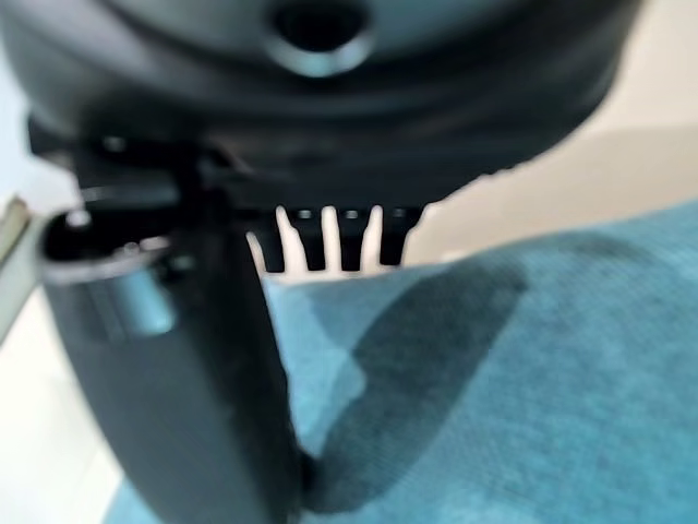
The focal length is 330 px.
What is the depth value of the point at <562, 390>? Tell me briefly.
Approximately 94 mm.
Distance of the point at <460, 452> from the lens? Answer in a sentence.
I'd say 102 mm.
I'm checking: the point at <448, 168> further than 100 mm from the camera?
No.
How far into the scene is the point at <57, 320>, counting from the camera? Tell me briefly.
Approximately 59 mm.
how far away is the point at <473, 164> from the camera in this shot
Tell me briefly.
60 mm or so.
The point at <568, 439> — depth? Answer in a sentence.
That's 87 mm.
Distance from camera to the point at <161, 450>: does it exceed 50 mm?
Yes.
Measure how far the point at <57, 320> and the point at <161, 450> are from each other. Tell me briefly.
Straight line: 35 mm.
